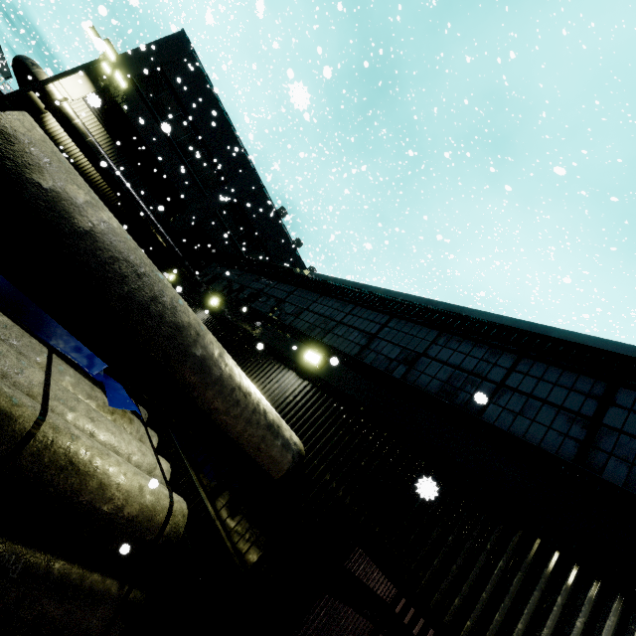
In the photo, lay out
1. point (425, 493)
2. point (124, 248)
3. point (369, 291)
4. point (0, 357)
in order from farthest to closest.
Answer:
point (369, 291), point (0, 357), point (124, 248), point (425, 493)

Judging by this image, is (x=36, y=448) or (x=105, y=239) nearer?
(x=105, y=239)

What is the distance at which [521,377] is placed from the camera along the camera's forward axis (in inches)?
196

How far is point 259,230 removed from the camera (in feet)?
79.9

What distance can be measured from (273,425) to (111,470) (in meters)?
2.20

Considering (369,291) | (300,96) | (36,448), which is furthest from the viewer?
(369,291)

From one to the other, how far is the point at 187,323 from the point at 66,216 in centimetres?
145

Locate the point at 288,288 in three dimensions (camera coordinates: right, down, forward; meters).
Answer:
(-0.97, -0.97, 10.47)

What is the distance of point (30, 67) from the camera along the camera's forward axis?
1436 centimetres

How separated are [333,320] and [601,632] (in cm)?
634

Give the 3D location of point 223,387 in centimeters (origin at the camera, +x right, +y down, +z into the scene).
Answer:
(-117, 85, 393)

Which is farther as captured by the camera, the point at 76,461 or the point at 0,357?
the point at 0,357

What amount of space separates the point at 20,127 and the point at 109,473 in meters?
3.97

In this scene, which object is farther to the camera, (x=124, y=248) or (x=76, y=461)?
(x=76, y=461)

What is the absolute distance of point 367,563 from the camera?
431 cm

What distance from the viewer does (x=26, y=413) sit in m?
3.59

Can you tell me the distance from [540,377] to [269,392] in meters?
4.93

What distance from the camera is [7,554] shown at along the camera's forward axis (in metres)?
3.31

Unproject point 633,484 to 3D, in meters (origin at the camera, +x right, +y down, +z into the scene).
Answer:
(3.51, 1.85, 3.54)

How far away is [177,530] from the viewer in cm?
489

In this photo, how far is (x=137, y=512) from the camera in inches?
174

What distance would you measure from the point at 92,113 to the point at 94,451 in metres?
20.2

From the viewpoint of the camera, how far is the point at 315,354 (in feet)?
22.6
